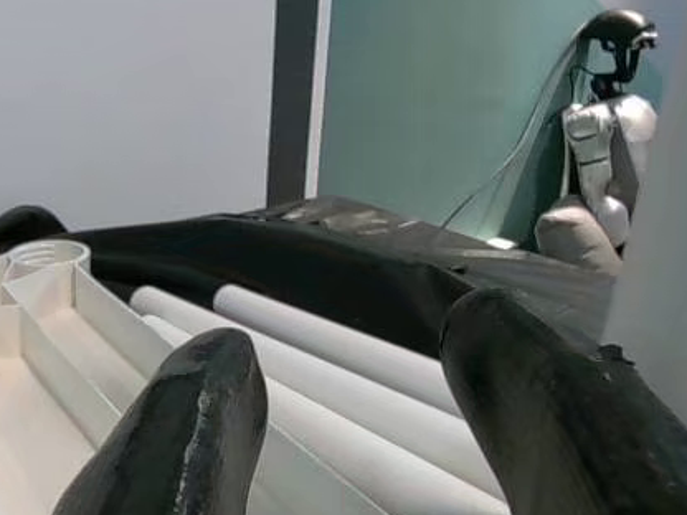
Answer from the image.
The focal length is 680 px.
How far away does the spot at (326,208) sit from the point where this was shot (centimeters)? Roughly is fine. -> Approximately 68 cm.
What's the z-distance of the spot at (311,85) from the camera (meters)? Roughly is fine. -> The camera is 0.84 m from the spot at (311,85).
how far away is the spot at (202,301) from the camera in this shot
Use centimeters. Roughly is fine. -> I'd estimate 45 cm.
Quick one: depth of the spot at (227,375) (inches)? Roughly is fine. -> About 3 in.
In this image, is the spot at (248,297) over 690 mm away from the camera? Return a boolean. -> false
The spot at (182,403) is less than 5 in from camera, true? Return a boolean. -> true
